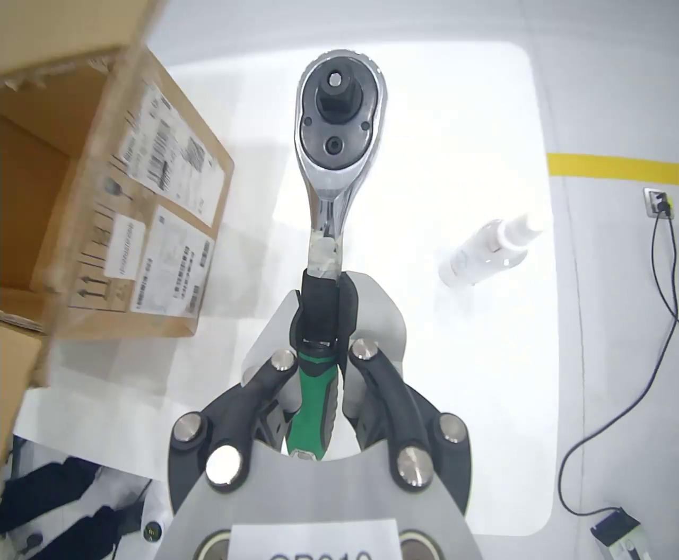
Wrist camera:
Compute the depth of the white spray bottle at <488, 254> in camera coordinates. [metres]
0.194

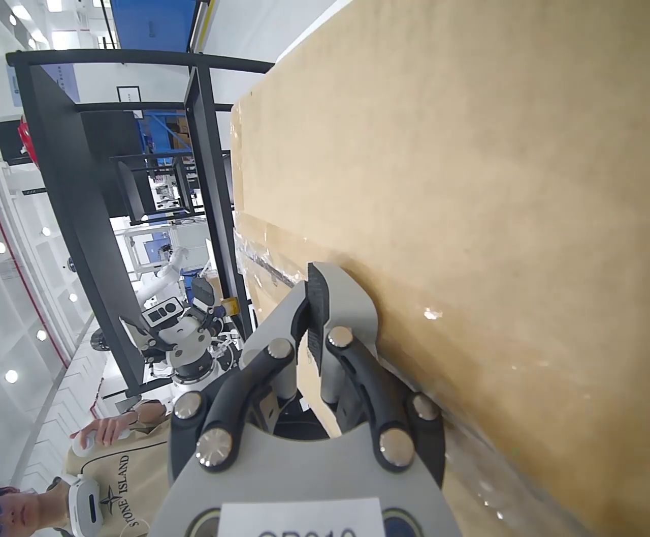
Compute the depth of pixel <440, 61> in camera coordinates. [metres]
0.062

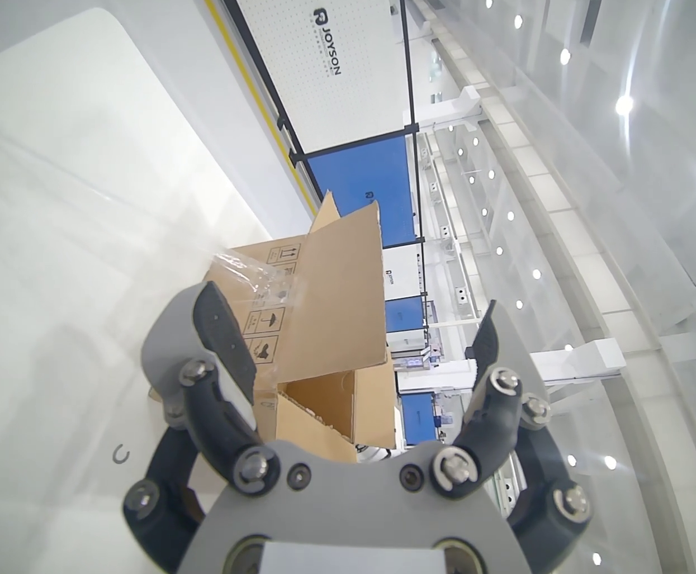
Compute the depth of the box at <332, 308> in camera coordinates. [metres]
0.269

